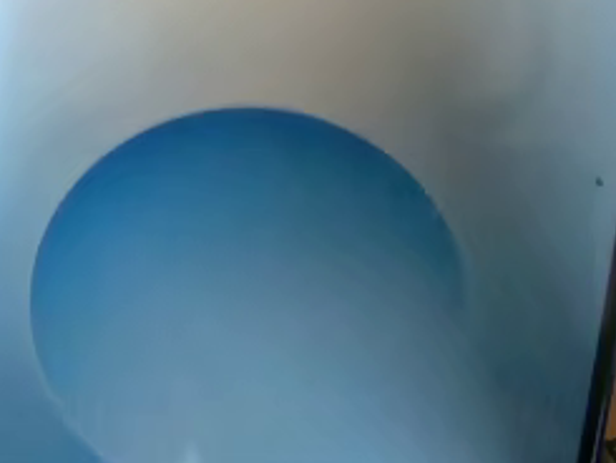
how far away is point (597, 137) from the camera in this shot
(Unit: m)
Estimated at 0.074 m.
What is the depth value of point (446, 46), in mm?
Roughly 71 mm.
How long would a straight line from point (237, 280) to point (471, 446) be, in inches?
Best guess: 1.2 in.
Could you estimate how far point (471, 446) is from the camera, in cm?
That's 8.6 cm.
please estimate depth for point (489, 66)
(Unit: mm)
Roughly 71 mm from the viewpoint.
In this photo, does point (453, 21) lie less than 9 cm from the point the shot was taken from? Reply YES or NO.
YES
